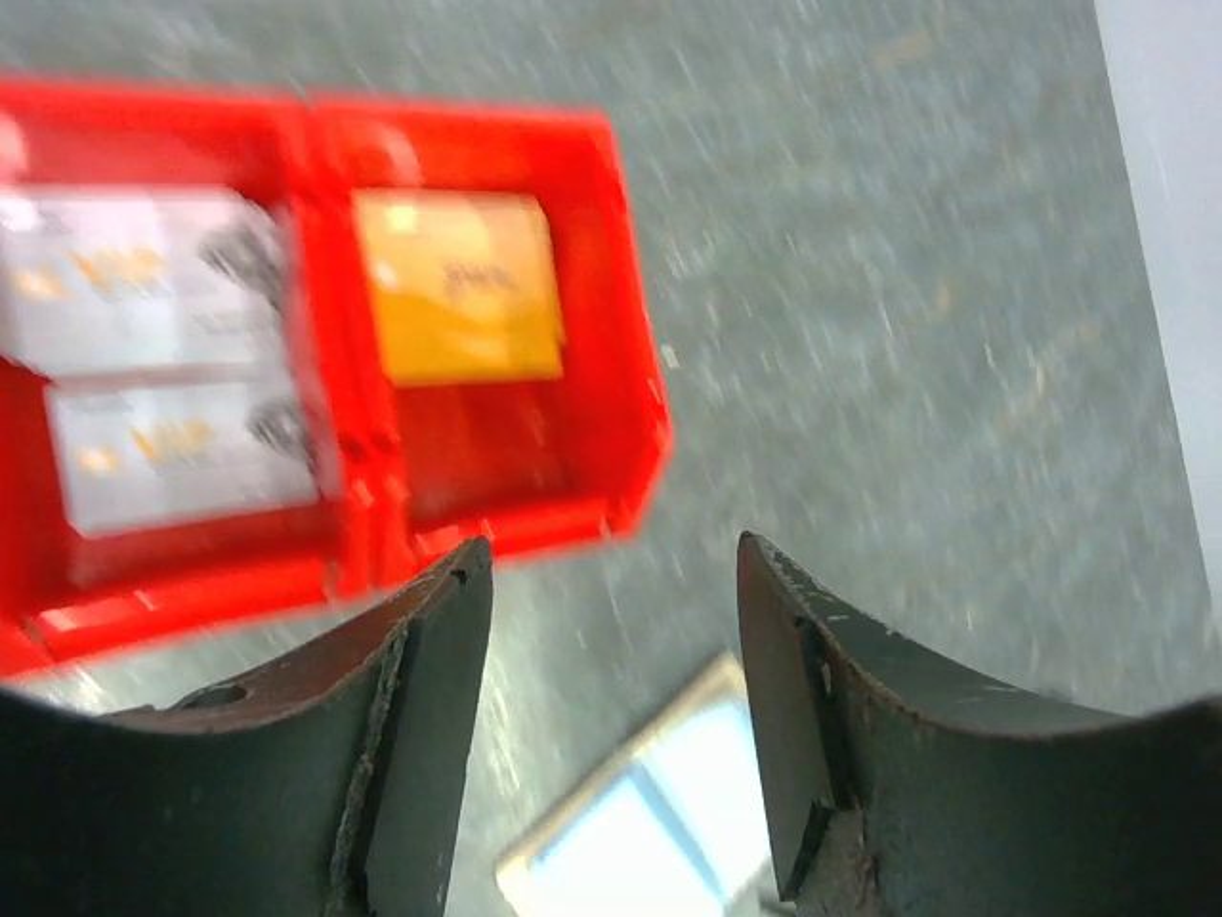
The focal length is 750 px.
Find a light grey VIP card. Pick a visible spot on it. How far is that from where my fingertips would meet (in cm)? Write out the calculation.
Where the fingertips would meet: pixel (612, 560), depth ≈ 14.9 cm
Light grey VIP card: pixel (149, 457), depth ≈ 28.7 cm
Forward = object depth − fingertip depth = 28.7 − 14.9 = 13.8 cm
Right of the fingertips ≈ -18.1 cm
Down from the fingertips ≈ -2.1 cm
Straight-line distance = √(forward² + right² + down²) = √(13.8² + (-18.1)² + (-2.1)²) = 22.9 cm
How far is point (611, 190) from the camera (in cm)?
31.0
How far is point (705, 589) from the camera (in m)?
0.405
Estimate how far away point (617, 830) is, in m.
0.360
